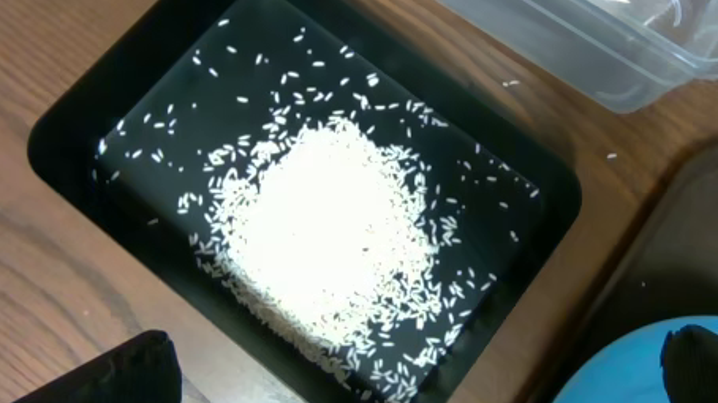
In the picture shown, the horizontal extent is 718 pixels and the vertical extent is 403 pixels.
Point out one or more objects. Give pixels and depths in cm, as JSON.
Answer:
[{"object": "black tray", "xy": [84, 127], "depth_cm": 32.6}]

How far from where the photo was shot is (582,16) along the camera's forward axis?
25.5 centimetres

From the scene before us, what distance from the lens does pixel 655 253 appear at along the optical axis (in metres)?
0.30

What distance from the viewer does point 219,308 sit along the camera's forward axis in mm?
312

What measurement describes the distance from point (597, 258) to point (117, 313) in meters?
0.29

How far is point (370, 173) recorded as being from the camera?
32.5 cm

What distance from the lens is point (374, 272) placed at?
31.5 centimetres

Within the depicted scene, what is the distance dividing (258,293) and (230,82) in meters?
0.14

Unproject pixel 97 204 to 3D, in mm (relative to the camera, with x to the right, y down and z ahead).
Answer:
(-157, 1, 330)

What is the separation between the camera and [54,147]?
0.31 meters

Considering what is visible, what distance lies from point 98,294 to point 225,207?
89 mm

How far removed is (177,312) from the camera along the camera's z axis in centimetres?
32.2

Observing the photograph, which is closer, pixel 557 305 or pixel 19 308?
pixel 557 305

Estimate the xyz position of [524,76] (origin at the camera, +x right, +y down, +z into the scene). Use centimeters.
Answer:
(11.1, -8.4, 33.1)

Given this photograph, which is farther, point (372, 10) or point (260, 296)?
point (372, 10)

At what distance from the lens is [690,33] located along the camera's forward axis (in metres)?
0.32

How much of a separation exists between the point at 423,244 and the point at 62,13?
285mm

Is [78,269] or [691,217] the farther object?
[78,269]
